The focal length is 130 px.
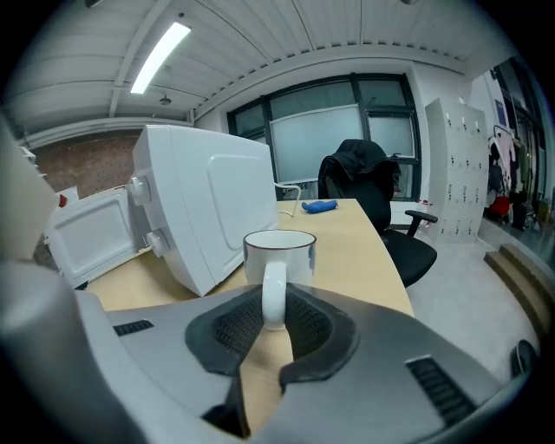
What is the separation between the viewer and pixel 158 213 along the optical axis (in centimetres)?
13.0

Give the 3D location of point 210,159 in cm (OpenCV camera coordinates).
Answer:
(-9.7, -9.2, 17.5)

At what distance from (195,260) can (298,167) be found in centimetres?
250.6

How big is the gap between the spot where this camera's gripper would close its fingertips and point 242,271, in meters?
0.15

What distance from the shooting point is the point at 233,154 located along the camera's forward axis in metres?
0.22

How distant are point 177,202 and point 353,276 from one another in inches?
10.88

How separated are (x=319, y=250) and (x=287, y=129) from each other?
259.2 centimetres

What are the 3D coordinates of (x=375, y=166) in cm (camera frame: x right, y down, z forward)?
(68.3, -37.6, 72.7)

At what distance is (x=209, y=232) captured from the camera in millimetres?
182

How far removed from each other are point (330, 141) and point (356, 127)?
51.1 centimetres

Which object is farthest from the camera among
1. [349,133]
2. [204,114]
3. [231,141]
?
[204,114]

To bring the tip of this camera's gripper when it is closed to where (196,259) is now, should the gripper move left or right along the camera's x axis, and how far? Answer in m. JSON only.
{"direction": "left", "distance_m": 0.102}

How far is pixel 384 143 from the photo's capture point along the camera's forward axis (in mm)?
1551

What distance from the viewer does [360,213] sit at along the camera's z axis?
0.45 metres

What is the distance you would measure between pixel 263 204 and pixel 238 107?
10.523 ft

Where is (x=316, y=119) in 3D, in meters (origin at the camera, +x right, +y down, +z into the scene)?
(0.732, -1.777, 1.885)

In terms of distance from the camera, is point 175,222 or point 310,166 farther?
point 310,166

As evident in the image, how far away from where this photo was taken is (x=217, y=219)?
0.20m

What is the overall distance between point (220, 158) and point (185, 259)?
0.16 meters

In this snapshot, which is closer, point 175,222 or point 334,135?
point 175,222

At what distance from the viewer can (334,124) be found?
180.9 centimetres

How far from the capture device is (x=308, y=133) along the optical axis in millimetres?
2043

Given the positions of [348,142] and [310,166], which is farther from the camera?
[310,166]

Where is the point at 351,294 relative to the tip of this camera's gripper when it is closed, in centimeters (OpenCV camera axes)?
(11.5, 5.0, 4.8)

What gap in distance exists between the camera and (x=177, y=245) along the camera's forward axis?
0.14 m

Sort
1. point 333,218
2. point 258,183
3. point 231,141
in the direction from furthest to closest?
point 333,218 → point 258,183 → point 231,141

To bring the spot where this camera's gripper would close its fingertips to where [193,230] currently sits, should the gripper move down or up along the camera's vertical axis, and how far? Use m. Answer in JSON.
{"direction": "up", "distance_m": 0.041}
